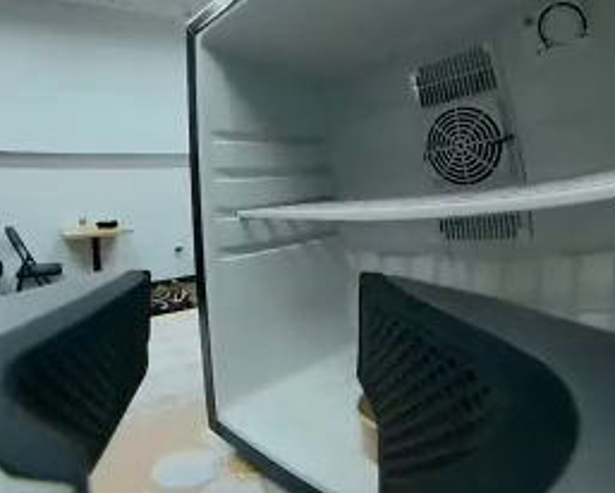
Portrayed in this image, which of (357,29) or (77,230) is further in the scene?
(77,230)

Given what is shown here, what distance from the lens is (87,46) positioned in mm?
2740

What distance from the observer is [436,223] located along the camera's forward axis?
0.411 meters

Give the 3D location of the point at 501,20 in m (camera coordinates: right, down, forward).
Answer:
(0.207, -0.208, 0.301)

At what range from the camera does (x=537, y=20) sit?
280 millimetres

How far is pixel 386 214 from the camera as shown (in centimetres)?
25.3

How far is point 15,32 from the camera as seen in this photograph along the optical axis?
2.265 m

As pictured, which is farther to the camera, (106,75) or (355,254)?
(106,75)

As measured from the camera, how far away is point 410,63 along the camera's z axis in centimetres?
38.2

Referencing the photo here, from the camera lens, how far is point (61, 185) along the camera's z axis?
2.892 meters

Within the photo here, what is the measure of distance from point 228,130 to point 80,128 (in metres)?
3.381

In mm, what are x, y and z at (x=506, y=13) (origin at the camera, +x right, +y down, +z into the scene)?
(211, -213, 295)

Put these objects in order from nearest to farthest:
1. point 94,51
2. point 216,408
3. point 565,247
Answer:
1. point 565,247
2. point 216,408
3. point 94,51

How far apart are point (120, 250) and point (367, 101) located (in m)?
3.508

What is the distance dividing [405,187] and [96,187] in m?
3.445

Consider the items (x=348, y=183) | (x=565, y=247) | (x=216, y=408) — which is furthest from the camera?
(x=348, y=183)

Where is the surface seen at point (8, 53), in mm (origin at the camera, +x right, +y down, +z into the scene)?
(-2742, -1539, 2285)

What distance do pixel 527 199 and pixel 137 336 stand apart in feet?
0.630

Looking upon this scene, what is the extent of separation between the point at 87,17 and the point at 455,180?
3894 mm

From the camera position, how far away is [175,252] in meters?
3.780

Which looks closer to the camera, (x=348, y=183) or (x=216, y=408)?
(x=216, y=408)

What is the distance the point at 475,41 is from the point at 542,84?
3.29 inches

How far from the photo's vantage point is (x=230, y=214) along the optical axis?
37.4 cm
